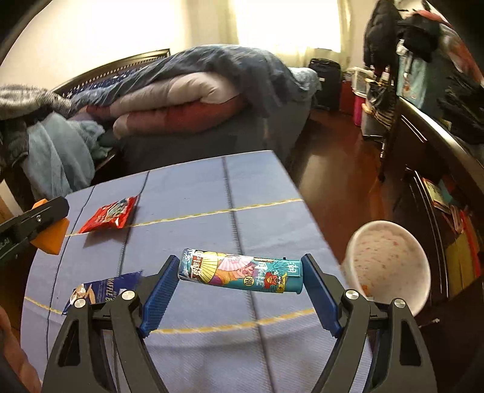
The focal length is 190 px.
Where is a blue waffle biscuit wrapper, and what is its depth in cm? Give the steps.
Position in the image: (227, 271)
Opposite edges: (239, 289), (242, 255)
Size in the image = sqrt((242 - 239)^2 + (289 - 255)^2) = 34 px
Actual size ≈ 2.1 cm
Distance from the camera = focal length * actual size / size in the image = 190 * 2.1 / 34 = 11.7 cm
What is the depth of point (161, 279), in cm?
8.2
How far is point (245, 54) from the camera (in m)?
0.318
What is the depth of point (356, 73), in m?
1.308
